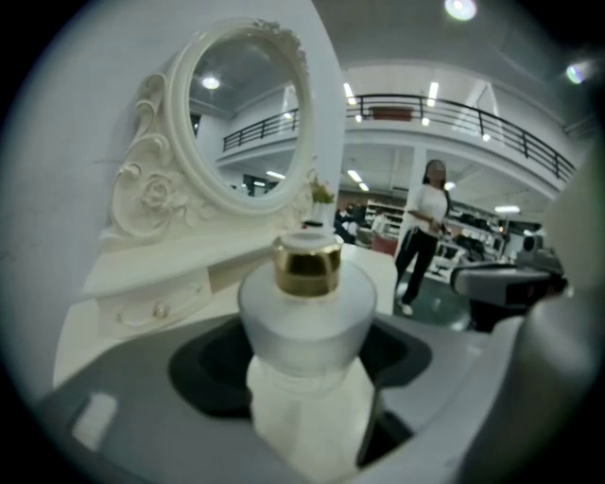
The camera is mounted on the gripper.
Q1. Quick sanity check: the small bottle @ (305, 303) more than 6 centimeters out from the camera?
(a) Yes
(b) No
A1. a

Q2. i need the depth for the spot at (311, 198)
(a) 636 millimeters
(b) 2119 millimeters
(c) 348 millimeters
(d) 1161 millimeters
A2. a

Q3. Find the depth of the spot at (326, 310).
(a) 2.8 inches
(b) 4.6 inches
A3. a

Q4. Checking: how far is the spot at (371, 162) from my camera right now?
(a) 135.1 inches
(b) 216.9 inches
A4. a

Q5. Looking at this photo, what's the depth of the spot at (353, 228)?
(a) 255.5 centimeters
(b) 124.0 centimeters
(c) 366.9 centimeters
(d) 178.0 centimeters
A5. c

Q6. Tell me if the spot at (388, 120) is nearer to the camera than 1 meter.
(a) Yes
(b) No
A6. b

